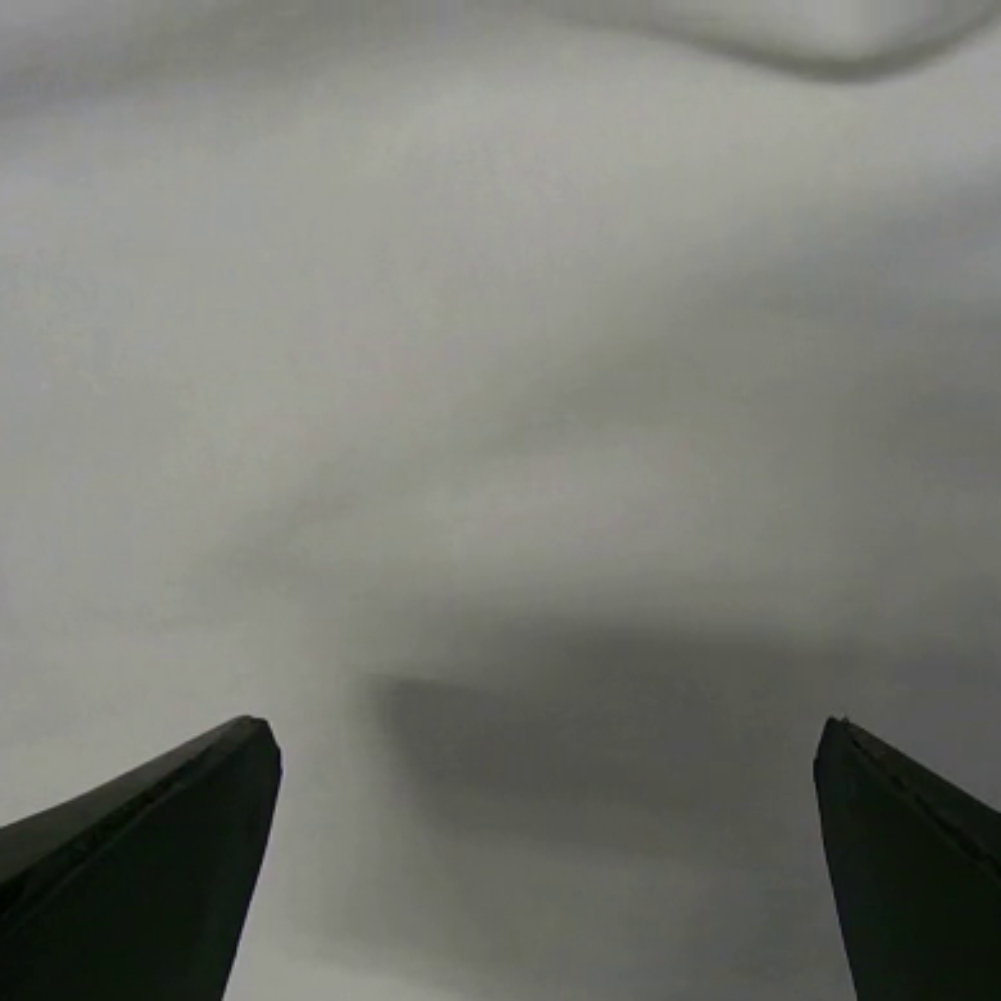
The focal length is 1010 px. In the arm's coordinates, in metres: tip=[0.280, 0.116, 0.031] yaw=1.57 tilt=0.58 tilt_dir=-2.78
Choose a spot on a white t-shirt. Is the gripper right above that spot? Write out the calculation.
White t-shirt: at (544, 410)
Going straight down, the gripper lands at: (576, 692)
Gap right in the image ≈ -0.005 m
Gap up in the image ≈ 0.047 m
Image right, in the arm's axes = (cos(yaw), sin(yaw)) = (cos(1.57), sin(1.57)) = (0.001, 1.000)
Image up, in the arm's axes = (-sin(yaw), cos(yaw)) = (-1.000, 0.001)
Move = gap right * image right + gap up * image up = -0.005 * (0.001, 1.000) + 0.047 * (-1.000, 0.001) = (-0.047, -0.005) m
Target = tip + move = (0.280, 0.116) + (-0.047, -0.005) = (0.233, 0.111) m
Length of the move = sqrt((-0.047)^2 + (-0.005)^2) = 0.047 m
Lined up (within 0.02 m)? 0.047 >= 0.02, so no
